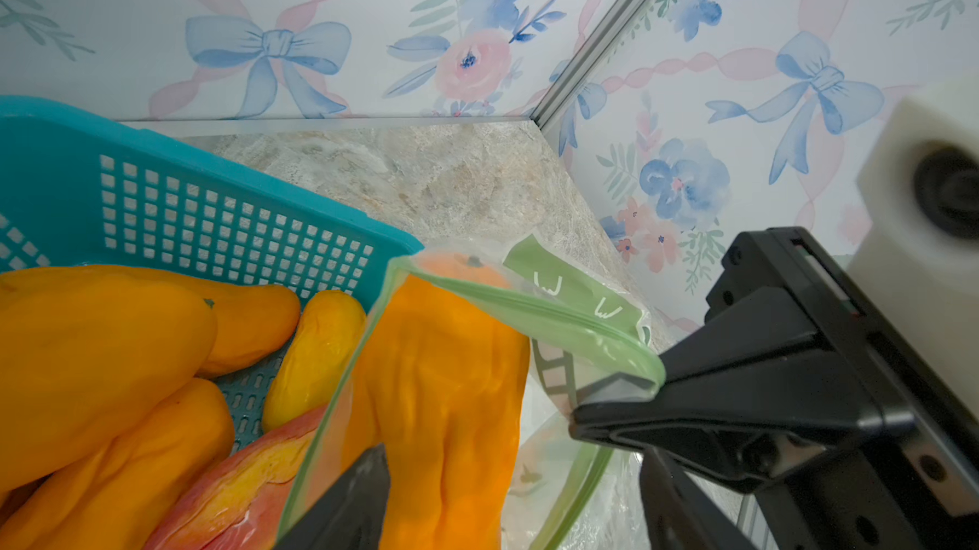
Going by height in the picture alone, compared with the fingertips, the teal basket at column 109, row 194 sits higher.
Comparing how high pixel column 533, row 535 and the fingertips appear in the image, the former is lower.
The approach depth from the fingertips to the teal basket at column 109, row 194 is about 16.6 centimetres.
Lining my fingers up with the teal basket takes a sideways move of 26.3 centimetres left.
